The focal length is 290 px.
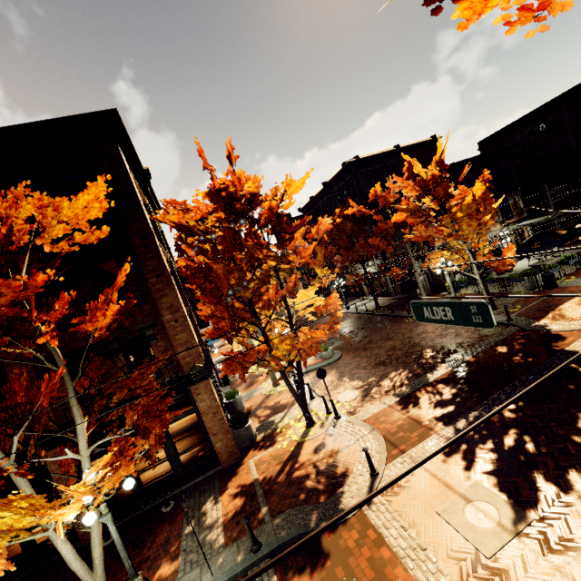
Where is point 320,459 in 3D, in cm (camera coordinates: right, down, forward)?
(104, 577, 991)

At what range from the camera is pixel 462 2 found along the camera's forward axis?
2623mm

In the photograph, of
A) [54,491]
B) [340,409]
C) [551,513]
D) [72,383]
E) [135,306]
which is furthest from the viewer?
[54,491]

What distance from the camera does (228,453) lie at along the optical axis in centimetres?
1144

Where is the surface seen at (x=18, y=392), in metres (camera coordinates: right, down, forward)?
(-6.39, 2.40, 6.82)

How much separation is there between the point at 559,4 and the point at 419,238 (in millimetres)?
14372

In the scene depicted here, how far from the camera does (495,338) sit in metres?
13.9

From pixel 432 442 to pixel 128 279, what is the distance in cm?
1183

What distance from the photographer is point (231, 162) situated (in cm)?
970

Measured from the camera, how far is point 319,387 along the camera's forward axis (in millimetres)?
15758

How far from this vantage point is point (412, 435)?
376 inches

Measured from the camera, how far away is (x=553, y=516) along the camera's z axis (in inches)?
231

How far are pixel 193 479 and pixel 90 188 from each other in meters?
10.7

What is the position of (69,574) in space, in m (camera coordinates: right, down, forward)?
(-6.81, 8.74, 8.95)

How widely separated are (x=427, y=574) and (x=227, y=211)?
10.8 metres

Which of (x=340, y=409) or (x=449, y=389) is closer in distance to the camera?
(x=449, y=389)

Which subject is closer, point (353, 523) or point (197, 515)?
point (353, 523)

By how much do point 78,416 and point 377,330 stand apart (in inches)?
730

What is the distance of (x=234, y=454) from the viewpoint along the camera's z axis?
37.8 feet

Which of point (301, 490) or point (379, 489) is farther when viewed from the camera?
point (301, 490)

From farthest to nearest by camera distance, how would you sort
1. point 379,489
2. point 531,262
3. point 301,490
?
point 531,262, point 301,490, point 379,489

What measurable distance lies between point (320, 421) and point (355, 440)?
2109 mm

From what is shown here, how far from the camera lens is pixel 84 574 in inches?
269
